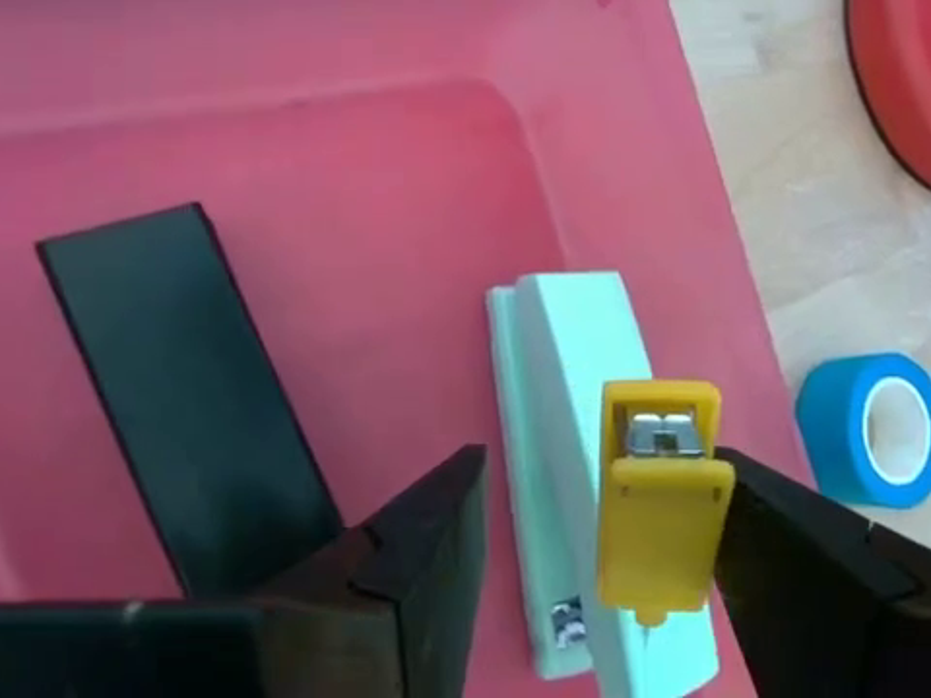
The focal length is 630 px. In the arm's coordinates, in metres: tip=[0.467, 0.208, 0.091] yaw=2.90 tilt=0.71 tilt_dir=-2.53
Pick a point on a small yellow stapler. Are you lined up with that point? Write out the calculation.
Small yellow stapler: pixel (656, 483)
Going straight down, the gripper lands at: (590, 465)
Error right in the image ≈ -0.003 m
Error up in the image ≈ -0.003 m
Image right, in the arm's axes = (cos(yaw), sin(yaw)) = (cos(2.90), sin(2.90)) = (-0.971, 0.239)
Image up, in the arm's axes = (-sin(yaw), cos(yaw)) = (-0.239, -0.971)
Move = error right × image right + error up × image up = -0.003 × (-0.971, 0.239) + (-0.003) × (-0.239, -0.971) = (0.004, 0.002) m
New position = tip + move = (0.467, 0.208) + (0.004, 0.002) = (0.471, 0.210) m
Distance to move = √(0.004² + 0.002²) = 0.004 m
Lined up (within 0.02 m)? 0.004 < 0.02, so yes
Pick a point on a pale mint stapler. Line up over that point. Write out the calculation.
Pale mint stapler: pixel (547, 427)
Going straight down, the gripper lands at: (590, 465)
Error right in the image ≈ 0.025 m (as if seen from straight overhead; perspective puts the point's pixel left of the landing spot)
Error up in the image ≈ 0.009 m
Image right, in the arm's axes = (cos(yaw), sin(yaw)) = (cos(2.90), sin(2.90)) = (-0.971, 0.239)
Image up, in the arm's axes = (-sin(yaw), cos(yaw)) = (-0.239, -0.971)
Move = error right × image right + error up × image up = 0.025 × (-0.971, 0.239) + 0.009 × (-0.239, -0.971) = (-0.026, -0.003) m
New position = tip + move = (0.467, 0.208) + (-0.026, -0.003) = (0.441, 0.205) m
Distance to move = √((-0.026)² + (-0.003)²) = 0.026 m
Already lined up (within 0.02 m)? 0.026 ≥ 0.02, so no
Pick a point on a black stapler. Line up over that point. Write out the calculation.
Black stapler: pixel (189, 388)
Going straight down, the gripper lands at: (590, 465)
Error right in the image ≈ -0.063 m
Error up in the image ≈ 0.014 m
Image right, in the arm's axes = (cos(yaw), sin(yaw)) = (cos(2.90), sin(2.90)) = (-0.971, 0.239)
Image up, in the arm's axes = (-sin(yaw), cos(yaw)) = (-0.239, -0.971)
Move = error right × image right + error up × image up = -0.063 × (-0.971, 0.239) + 0.014 × (-0.239, -0.971) = (0.058, -0.029) m
New position = tip + move = (0.467, 0.208) + (0.058, -0.029) = (0.525, 0.179) m
Distance to move = √(0.058² + (-0.029)²) = 0.065 m
Already lined up (within 0.02 m)? 0.065 ≥ 0.02, so no
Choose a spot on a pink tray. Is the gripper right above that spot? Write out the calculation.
Pink tray: pixel (198, 117)
Going straight down, the gripper lands at: (590, 465)
Error right in the image ≈ -0.066 m
Error up in the image ≈ 0.093 m
Image right, in the arm's axes = (cos(yaw), sin(yaw)) = (cos(2.90), sin(2.90)) = (-0.971, 0.239)
Image up, in the arm's axes = (-sin(yaw), cos(yaw)) = (-0.239, -0.971)
Move = error right × image right + error up × image up = -0.066 × (-0.971, 0.239) + 0.093 × (-0.239, -0.971) = (0.042, -0.106) m
New position = tip + move = (0.467, 0.208) + (0.042, -0.106) = (0.509, 0.102) m
Distance to move = √(0.042² + (-0.106)²) = 0.114 m
Lined up (within 0.02 m)? 0.114 ≥ 0.02, so no
